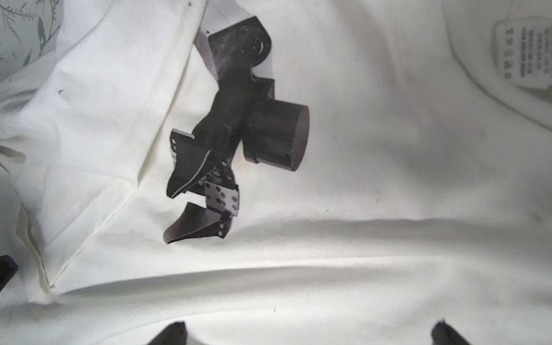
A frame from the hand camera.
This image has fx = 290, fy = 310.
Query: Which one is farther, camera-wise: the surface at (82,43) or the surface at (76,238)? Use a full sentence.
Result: Between the surface at (82,43) and the surface at (76,238), the more distant from the lens is the surface at (76,238).
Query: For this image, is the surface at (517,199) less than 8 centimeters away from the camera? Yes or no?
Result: no
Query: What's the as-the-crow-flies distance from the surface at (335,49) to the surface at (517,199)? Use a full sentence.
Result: Taking depth into account, the surface at (335,49) and the surface at (517,199) are 11.4 centimeters apart.
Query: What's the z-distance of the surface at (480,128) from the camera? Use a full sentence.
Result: In camera coordinates, the surface at (480,128) has a depth of 12.8 centimeters.
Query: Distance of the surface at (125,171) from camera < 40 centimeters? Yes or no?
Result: yes
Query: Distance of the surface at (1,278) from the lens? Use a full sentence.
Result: The photo places the surface at (1,278) at a depth of 26.6 centimeters.
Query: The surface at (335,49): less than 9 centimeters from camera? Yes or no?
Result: no
